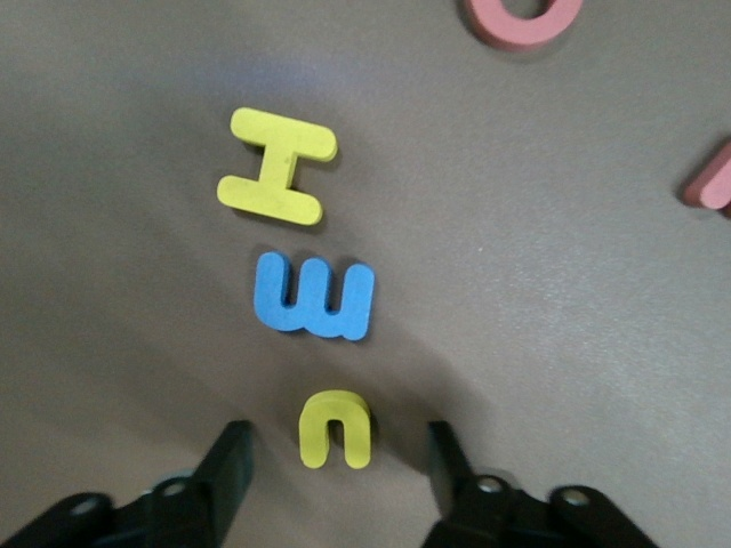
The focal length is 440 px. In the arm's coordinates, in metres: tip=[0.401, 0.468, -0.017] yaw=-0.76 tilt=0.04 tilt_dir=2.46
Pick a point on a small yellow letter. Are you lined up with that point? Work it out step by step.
Small yellow letter: at (335, 405)
Spot straight below the gripper: (338, 436)
Gap right in the image ~ 0.001 m
Gap up in the image ~ 0.020 m
Image right, in the arm's axes = (cos(yaw), sin(yaw)) = (cos(-0.76), sin(-0.76)) = (0.725, -0.689)
Image up, in the arm's axes = (-sin(yaw), cos(yaw)) = (0.689, 0.725)
Move = gap right * image right + gap up * image up = 0.001 * (0.725, -0.689) + 0.020 * (0.689, 0.725) = (0.015, 0.014) m
Goal = tip + move = (0.401, 0.468) + (0.015, 0.014) = (0.416, 0.482) m
Length of the move = sqrt(0.015**2 + 0.014**2) = 0.021 m
Lined up (within 0.02 m)? 0.021 >= 0.02, so no
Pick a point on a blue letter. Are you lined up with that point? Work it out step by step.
Blue letter: at (314, 297)
Spot straight below the gripper: (338, 436)
Gap right in the image ~ -0.005 m
Gap up in the image ~ 0.056 m
Image right, in the arm's axes = (cos(yaw), sin(yaw)) = (cos(-0.76), sin(-0.76)) = (0.725, -0.689)
Image up, in the arm's axes = (-sin(yaw), cos(yaw)) = (0.689, 0.725)
Move = gap right * image right + gap up * image up = -0.005 * (0.725, -0.689) + 0.056 * (0.689, 0.725) = (0.035, 0.044) m
Goal = tip + move = (0.401, 0.468) + (0.035, 0.044) = (0.436, 0.512) m
Length of the move = sqrt(0.035**2 + 0.044**2) = 0.056 m
Lined up (within 0.02 m)? 0.056 >= 0.02, so no
